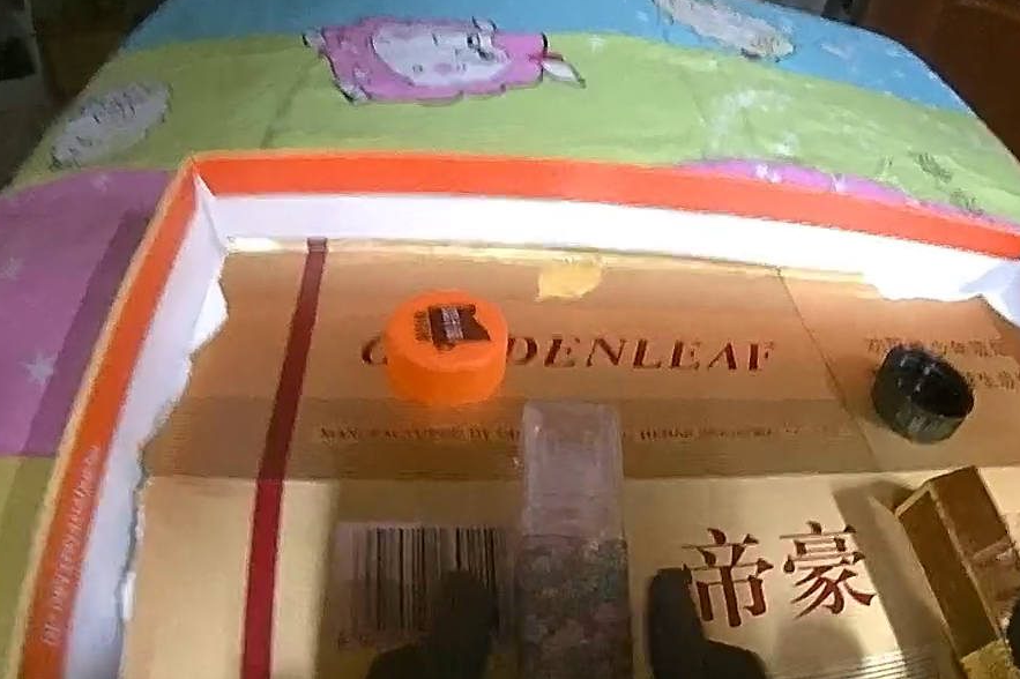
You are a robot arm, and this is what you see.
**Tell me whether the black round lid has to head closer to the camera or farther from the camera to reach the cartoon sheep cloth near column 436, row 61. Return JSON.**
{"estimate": "farther"}

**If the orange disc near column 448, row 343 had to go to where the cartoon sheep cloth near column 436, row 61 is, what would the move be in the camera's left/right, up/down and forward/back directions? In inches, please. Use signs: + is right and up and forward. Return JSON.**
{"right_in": -1.3, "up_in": 5.7, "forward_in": 5.1}

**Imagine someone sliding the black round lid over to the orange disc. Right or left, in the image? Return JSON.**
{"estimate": "left"}

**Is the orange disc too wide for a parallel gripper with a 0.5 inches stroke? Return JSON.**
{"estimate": true}

